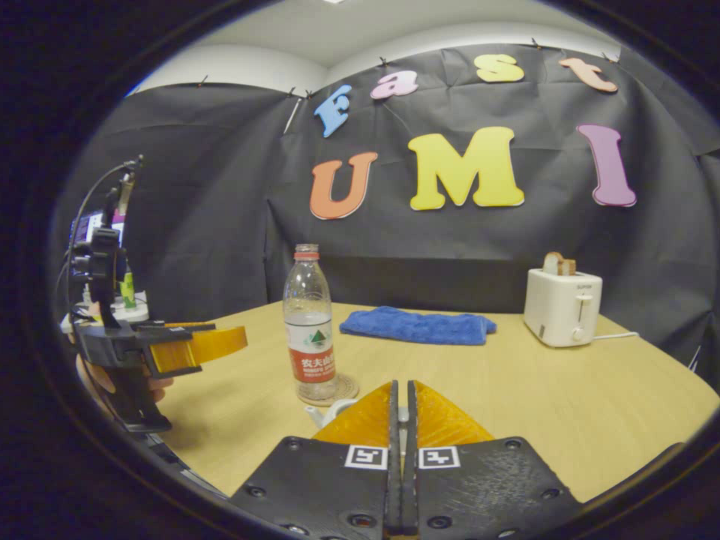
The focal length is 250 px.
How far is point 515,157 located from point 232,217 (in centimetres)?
110.2

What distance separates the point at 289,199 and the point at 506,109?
960 millimetres

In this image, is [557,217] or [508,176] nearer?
[557,217]

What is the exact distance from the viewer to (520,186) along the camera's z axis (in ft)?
1.757

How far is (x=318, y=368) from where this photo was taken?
0.889ft

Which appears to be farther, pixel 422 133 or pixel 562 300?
pixel 422 133

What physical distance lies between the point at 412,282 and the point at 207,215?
97.0 cm

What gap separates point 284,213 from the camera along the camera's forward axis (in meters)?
1.014

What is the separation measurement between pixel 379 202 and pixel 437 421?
2.686ft

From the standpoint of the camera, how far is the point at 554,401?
0.197m

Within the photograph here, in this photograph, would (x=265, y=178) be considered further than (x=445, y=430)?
Yes

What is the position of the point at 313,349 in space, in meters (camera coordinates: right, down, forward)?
(-0.058, 0.104, 0.268)

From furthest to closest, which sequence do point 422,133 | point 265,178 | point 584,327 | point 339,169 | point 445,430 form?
point 265,178
point 339,169
point 422,133
point 584,327
point 445,430

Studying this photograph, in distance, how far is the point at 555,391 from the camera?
21.8 centimetres

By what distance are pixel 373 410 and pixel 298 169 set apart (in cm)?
114.5

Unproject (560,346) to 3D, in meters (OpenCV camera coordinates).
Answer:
(0.405, 0.184, 0.345)

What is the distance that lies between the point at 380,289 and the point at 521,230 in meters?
0.505

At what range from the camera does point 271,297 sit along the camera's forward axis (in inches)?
42.21

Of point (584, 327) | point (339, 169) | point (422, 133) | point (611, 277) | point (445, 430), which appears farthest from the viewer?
point (339, 169)

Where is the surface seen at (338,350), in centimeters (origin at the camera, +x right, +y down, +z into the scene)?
(-4.9, 18.5, 46.8)

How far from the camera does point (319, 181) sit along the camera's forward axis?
0.965 meters

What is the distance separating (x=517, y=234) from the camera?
0.558 m

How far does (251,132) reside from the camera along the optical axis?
95.3 cm
